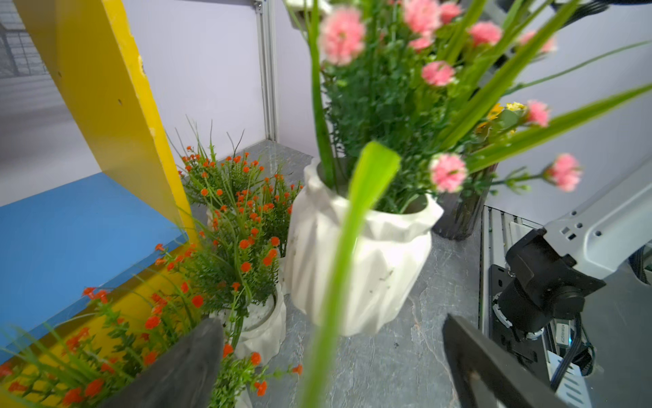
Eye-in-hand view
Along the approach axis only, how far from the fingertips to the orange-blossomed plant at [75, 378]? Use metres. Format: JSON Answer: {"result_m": 0.018}
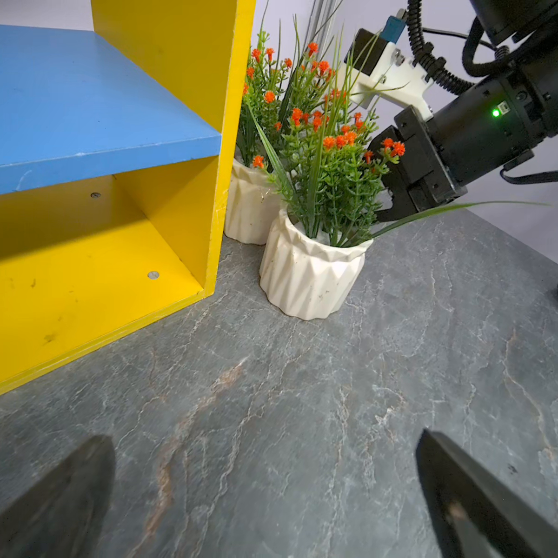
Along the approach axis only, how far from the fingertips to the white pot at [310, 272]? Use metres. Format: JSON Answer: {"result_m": 0.169}
